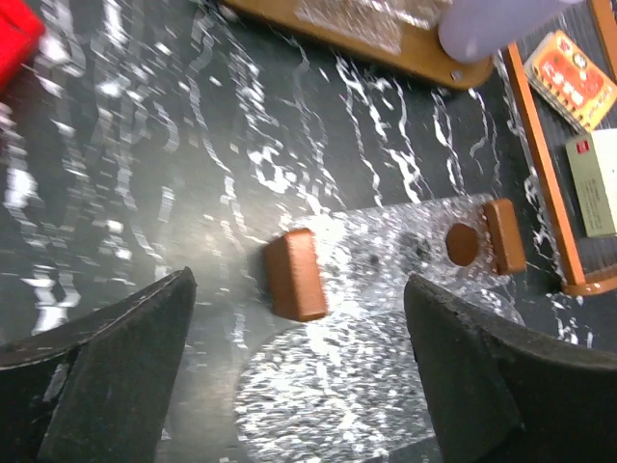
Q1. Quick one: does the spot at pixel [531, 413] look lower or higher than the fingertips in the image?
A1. lower

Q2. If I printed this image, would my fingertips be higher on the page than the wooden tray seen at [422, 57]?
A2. no

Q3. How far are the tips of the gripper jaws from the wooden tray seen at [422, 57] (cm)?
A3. 30.3

